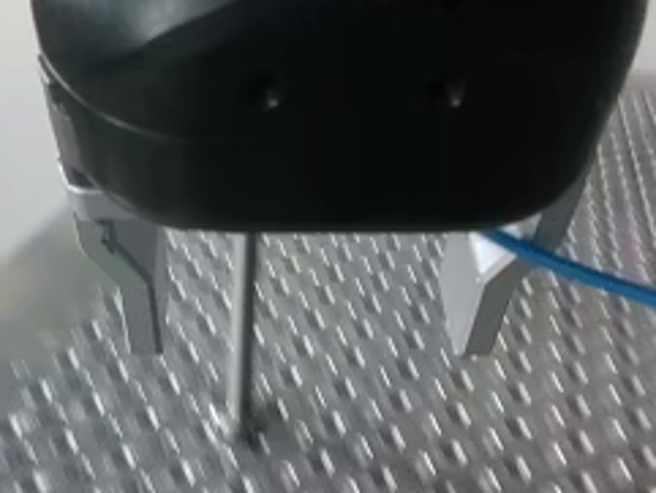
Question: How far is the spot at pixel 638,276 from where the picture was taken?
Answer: 40cm

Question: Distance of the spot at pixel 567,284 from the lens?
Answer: 39cm

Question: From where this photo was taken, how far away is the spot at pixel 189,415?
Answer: 28cm

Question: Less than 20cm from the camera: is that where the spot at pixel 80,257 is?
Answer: no

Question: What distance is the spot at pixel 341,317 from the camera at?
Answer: 34cm

